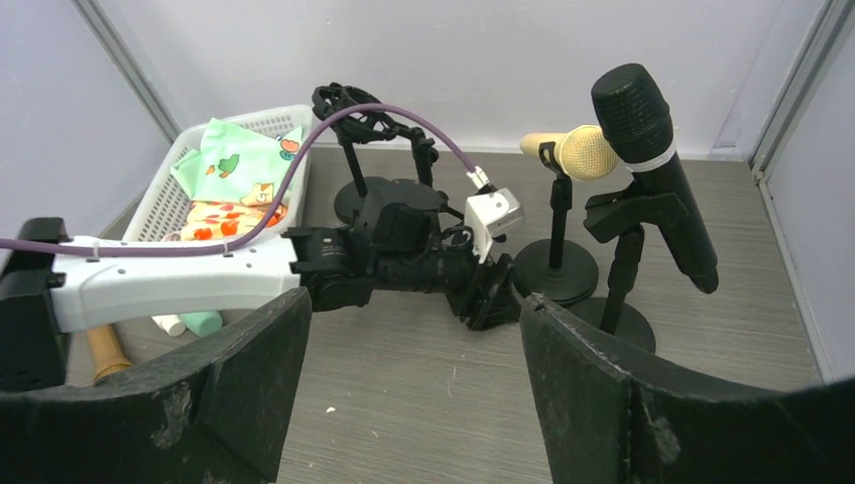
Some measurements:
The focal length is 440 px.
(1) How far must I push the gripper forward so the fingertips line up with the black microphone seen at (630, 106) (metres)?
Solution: 0.172 m
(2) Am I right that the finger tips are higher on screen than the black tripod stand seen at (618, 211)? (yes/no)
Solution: No
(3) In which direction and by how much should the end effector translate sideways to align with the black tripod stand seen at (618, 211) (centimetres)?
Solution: Right 16.6 cm
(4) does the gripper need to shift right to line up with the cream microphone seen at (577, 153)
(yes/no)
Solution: Yes
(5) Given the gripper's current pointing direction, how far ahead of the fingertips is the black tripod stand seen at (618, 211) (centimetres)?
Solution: 17.1 cm
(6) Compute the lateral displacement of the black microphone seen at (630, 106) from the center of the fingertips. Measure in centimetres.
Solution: Right 14.1 cm
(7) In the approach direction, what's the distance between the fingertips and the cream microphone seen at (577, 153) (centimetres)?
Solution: 21.9 cm
